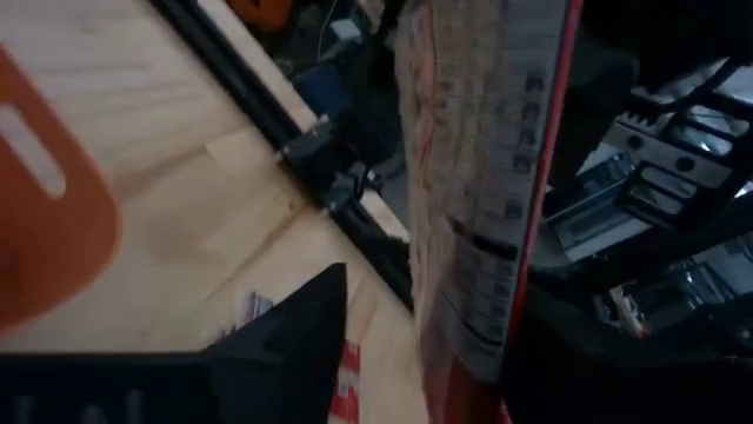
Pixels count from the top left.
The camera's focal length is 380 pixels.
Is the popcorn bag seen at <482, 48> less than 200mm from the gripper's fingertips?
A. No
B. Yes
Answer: B. Yes
